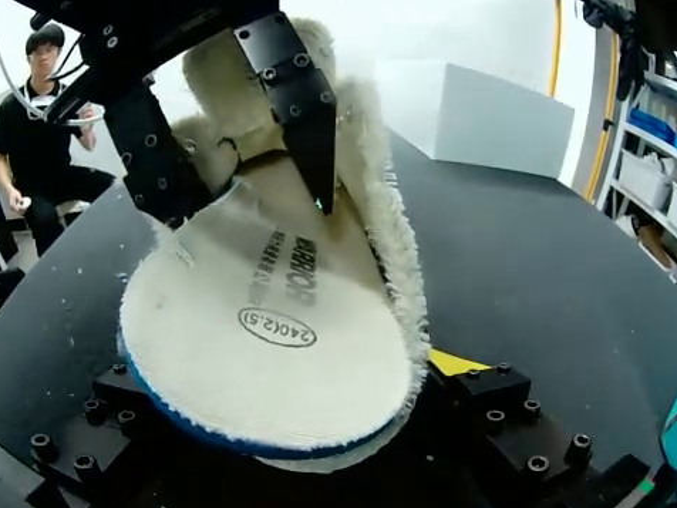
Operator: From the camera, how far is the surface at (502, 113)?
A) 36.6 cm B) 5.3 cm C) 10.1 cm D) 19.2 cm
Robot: A
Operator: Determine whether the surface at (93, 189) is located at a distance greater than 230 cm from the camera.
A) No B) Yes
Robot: A
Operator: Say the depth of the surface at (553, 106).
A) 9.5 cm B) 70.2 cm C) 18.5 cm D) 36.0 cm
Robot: D
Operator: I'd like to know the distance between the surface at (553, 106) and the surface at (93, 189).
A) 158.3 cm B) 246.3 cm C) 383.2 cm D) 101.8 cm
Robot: A
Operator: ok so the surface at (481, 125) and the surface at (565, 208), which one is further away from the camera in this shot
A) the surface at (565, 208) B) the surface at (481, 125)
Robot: B
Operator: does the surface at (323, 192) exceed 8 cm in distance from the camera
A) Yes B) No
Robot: A
